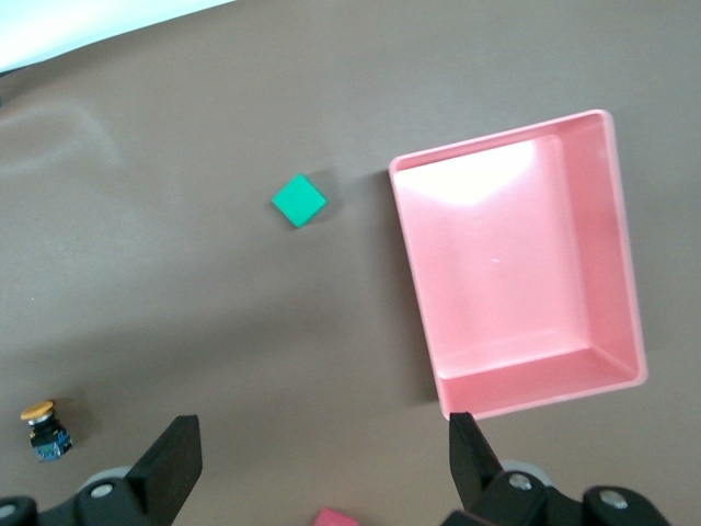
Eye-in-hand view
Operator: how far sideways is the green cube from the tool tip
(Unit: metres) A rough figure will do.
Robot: I'd say 0.05 meters to the left.
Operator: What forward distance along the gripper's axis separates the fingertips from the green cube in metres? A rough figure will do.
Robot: Approximately 0.37 meters.
